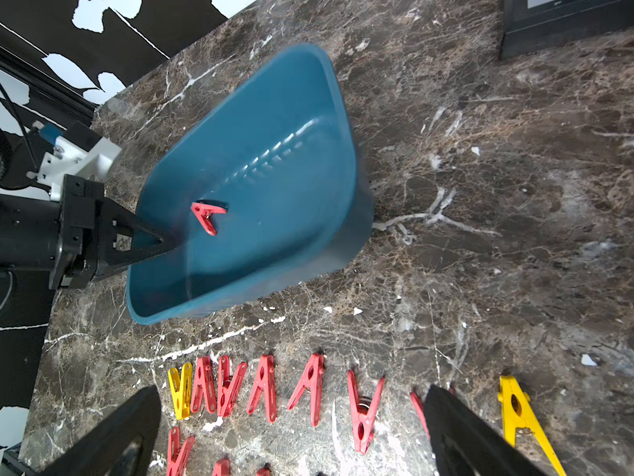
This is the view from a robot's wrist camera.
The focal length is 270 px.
Taking the seemingly tilted box at <284, 123> as the reference, the red clothespin at <207, 216> is farther away by 4.9 centimeters.
Depth-wise, of the point at <222, 71> and the point at <550, 149>, the nearer is the point at <550, 149>.
Straight-line distance, the seemingly tilted box at <284, 123> to the red clothespin at <207, 216>: 13.4 centimeters.
The point at <430, 394> lies at roughly 9.5 centimeters from the camera.
The distance between the lens and the point at <336, 386> is 24.2 centimeters.
Of the pair the point at <410, 261> and the point at <226, 340>, the one farther out is the point at <226, 340>.
The depth of the point at <327, 274> is 27.0 centimeters.
